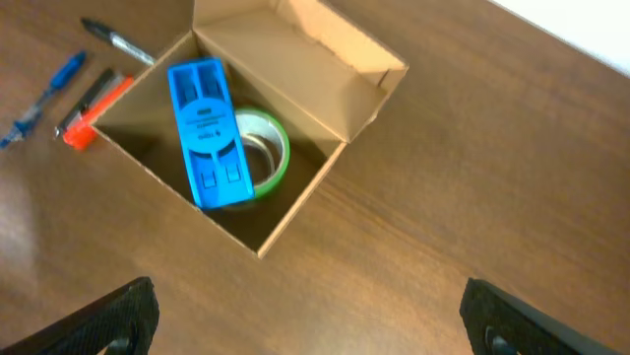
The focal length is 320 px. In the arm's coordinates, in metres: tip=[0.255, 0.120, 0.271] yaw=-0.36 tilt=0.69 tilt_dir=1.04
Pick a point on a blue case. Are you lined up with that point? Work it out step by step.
Blue case: pixel (221, 186)
Where the gripper would land if lowered straight down: (278, 267)
Offset right in the picture ≈ -0.058 m
Offset up in the picture ≈ 0.073 m
Picture right, in the arm's axes = (cos(yaw), sin(yaw)) = (cos(-0.36), sin(-0.36)) = (0.936, -0.352)
Picture up, in the arm's axes = (-sin(yaw), cos(yaw)) = (0.352, 0.936)
Move = offset right × picture right + offset up × picture up = -0.058 × (0.936, -0.352) + 0.073 × (0.352, 0.936) = (-0.029, 0.089) m
Goal = tip + move = (0.255, 0.120) + (-0.029, 0.089) = (0.226, 0.209) m
Length of the move = √((-0.029)² + 0.089²) = 0.094 m
Lined up (within 0.02 m)? 0.094 ≥ 0.02, so no
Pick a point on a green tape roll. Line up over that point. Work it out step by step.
Green tape roll: pixel (261, 131)
Where the gripper would land if lowered straight down: (278, 267)
Offset right in the picture ≈ -0.026 m
Offset up in the picture ≈ 0.145 m
Picture right, in the arm's axes = (cos(yaw), sin(yaw)) = (cos(-0.36), sin(-0.36)) = (0.936, -0.352)
Picture up, in the arm's axes = (-sin(yaw), cos(yaw)) = (0.352, 0.936)
Move = offset right × picture right + offset up × picture up = -0.026 × (0.936, -0.352) + 0.145 × (0.352, 0.936) = (0.027, 0.145) m
Goal = tip + move = (0.255, 0.120) + (0.027, 0.145) = (0.282, 0.265) m
Length of the move = √(0.027² + 0.145²) = 0.147 m
Lined up already (within 0.02 m)? 0.147 ≥ 0.02, so no
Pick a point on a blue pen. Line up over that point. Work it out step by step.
Blue pen: pixel (25, 123)
Where the gripper would land if lowered straight down: (278, 267)
Offset right in the picture ≈ -0.296 m
Offset up in the picture ≈ 0.154 m
Picture right, in the arm's axes = (cos(yaw), sin(yaw)) = (cos(-0.36), sin(-0.36)) = (0.936, -0.352)
Picture up, in the arm's axes = (-sin(yaw), cos(yaw)) = (0.352, 0.936)
Move = offset right × picture right + offset up × picture up = -0.296 × (0.936, -0.352) + 0.154 × (0.352, 0.936) = (-0.223, 0.248) m
Goal = tip + move = (0.255, 0.120) + (-0.223, 0.248) = (0.032, 0.368) m
Length of the move = √((-0.223)² + 0.248²) = 0.334 m
Lined up already (within 0.02 m)? 0.334 ≥ 0.02, so no
